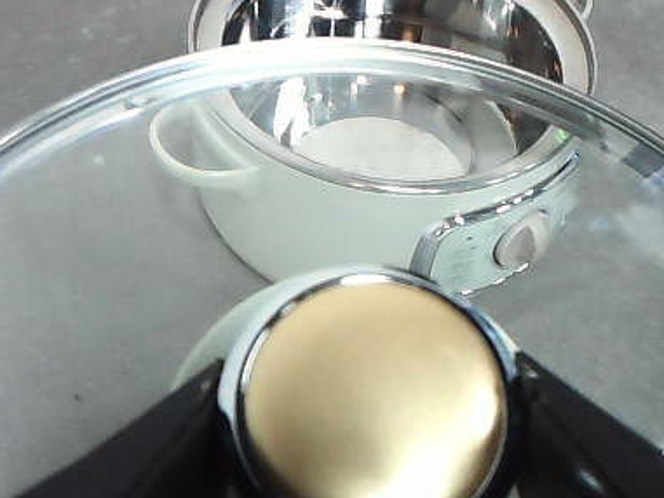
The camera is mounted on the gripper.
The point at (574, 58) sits 18.5in from the camera.
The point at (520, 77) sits 8.3in from the camera.
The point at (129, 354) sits 18.9in from the camera.
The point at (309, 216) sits 16.3in from the camera.
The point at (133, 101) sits 7.9in from the camera.
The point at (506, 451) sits 4.3in from the camera.
